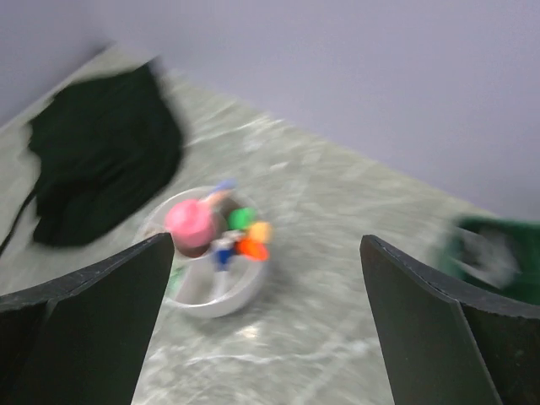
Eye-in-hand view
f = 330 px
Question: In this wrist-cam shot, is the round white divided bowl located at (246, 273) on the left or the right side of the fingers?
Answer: left

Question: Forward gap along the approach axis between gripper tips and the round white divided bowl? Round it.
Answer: approx. 10 centimeters

